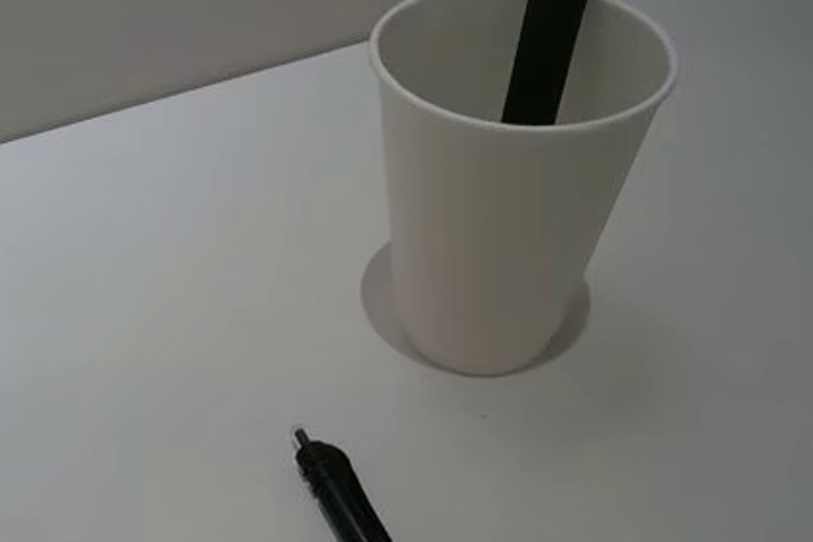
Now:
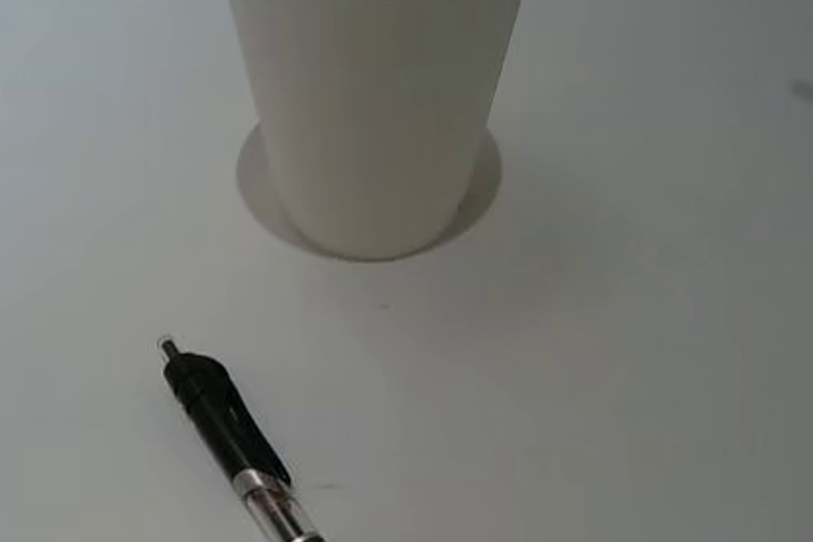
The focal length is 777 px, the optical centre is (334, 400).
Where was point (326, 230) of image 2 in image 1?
[439, 347]
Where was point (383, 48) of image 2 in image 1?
[514, 215]
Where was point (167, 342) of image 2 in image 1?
[299, 431]
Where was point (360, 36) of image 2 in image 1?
[496, 205]
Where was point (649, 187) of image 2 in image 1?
[718, 332]
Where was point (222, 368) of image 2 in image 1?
[345, 457]
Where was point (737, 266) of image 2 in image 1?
[795, 408]
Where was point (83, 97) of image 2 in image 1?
[232, 214]
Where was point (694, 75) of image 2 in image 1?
[762, 237]
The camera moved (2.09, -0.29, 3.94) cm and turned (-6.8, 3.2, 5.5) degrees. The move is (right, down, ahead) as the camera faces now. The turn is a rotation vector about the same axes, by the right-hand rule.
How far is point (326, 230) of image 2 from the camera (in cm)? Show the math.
Match in image 1: (439, 347)
Lens distortion: small
With the camera's turn undone = (439, 347) rotated by (6.8, -3.2, -5.5) degrees = (386, 246)
Parallax in x = 386 - 326 = 60 px
Pixels from centre = 386 - 334 = 52 px
Depth = (focal length * move right - pixels from centre * move ahead) / parallax = (777 * 2.09 - 52 * 3.94) / 60 = (1623.93 - 204.88) / 60 = 1419.05 / 60 = 23.7 cm
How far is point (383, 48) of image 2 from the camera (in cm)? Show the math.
Match in image 1: (514, 215)
Lens distortion: small
With the camera's turn undone = (514, 215) rotated by (6.8, -3.2, -5.5) degrees = (451, 102)
Parallax in x = 451 - 383 = 68 px
Pixels from centre = 451 - 334 = 117 px
Depth = (focal length * move right - pixels from centre * move ahead) / parallax = (777 * 2.09 - 117 * 3.94) / 68 = (1623.93 - 460.98) / 68 = 1162.95 / 68 = 17.1 cm
